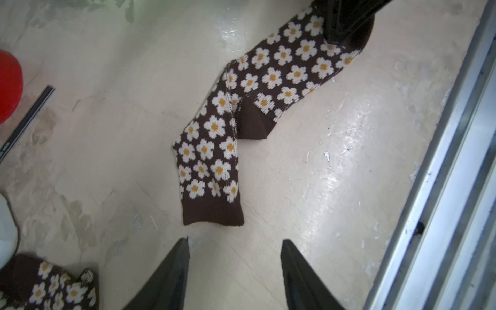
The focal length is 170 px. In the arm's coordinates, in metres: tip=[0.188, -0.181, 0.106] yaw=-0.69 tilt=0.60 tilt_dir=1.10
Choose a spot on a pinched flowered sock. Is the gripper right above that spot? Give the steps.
Pinched flowered sock: pixel (264, 81)
Spot straight below the gripper: (253, 212)
Offset right in the image ≈ 0.015 m
Offset up in the image ≈ 0.131 m
Image right, in the arm's axes = (cos(yaw), sin(yaw)) = (cos(-0.69), sin(-0.69)) = (0.771, -0.637)
Image up, in the arm's axes = (-sin(yaw), cos(yaw)) = (0.637, 0.771)
Move = offset right × image right + offset up × image up = 0.015 × (0.771, -0.637) + 0.131 × (0.637, 0.771) = (0.095, 0.091) m
New position = tip + move = (0.188, -0.181) + (0.095, 0.091) = (0.283, -0.090) m
Distance to move = √(0.095² + 0.091²) = 0.132 m
Lined up (within 0.02 m)? 0.132 ≥ 0.02, so no
